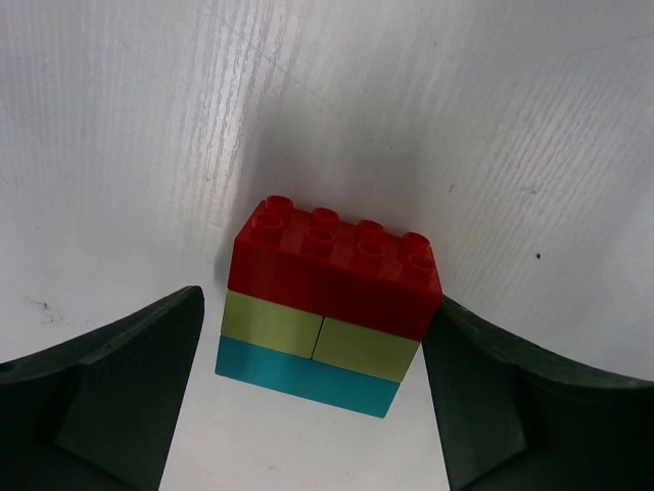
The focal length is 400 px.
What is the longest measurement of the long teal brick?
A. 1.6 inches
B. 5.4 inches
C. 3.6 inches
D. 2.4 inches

D.

